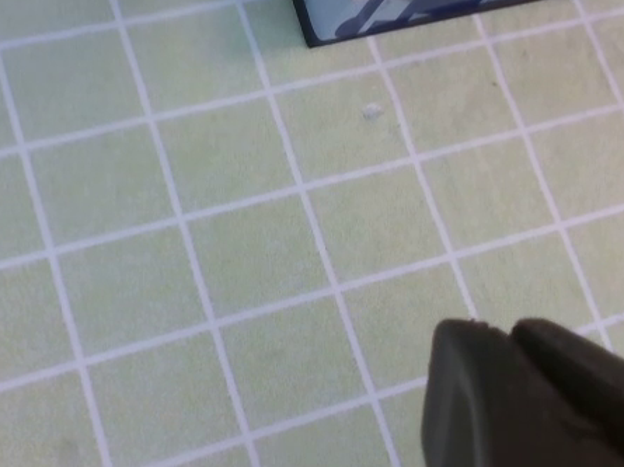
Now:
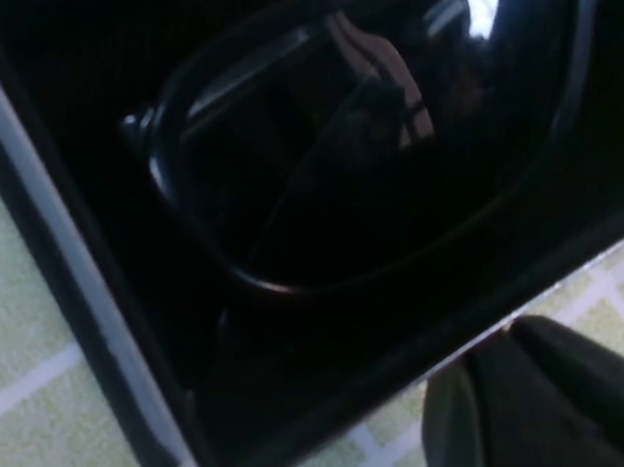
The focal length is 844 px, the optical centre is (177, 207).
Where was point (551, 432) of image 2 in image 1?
on the gripper
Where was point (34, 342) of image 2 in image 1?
out of view
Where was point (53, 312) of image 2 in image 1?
out of view
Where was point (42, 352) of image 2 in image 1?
out of view
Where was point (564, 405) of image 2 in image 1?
on the gripper
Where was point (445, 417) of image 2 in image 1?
on the gripper
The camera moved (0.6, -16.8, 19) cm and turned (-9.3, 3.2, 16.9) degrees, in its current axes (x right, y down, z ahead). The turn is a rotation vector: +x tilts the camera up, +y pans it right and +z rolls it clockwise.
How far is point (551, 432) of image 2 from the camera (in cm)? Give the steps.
Match in image 1: it moves with the camera, so can't triangulate
Depth by eye ≈ 8.1 cm
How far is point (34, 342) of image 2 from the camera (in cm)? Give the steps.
Match in image 1: out of view, so can't triangulate
Depth by eye ≈ 12.5 cm
